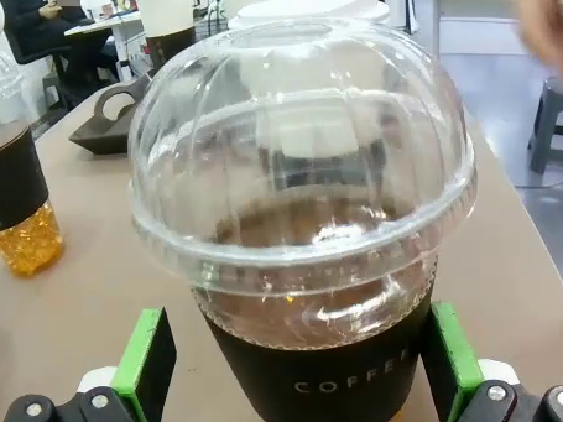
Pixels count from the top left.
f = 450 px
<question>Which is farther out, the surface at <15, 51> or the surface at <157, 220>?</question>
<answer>The surface at <15, 51>.</answer>
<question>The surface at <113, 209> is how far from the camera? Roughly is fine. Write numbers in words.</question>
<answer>Forty centimetres.</answer>
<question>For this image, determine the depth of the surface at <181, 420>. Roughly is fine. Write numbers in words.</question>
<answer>Twenty-one centimetres.</answer>
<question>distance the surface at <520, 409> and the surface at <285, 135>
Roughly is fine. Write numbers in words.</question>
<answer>Eight centimetres.</answer>
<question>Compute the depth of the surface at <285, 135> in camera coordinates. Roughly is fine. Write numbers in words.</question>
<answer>Eight centimetres.</answer>
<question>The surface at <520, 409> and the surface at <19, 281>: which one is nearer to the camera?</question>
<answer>The surface at <520, 409>.</answer>
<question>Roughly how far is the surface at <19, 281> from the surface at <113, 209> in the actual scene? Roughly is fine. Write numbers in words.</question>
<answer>Eleven centimetres.</answer>
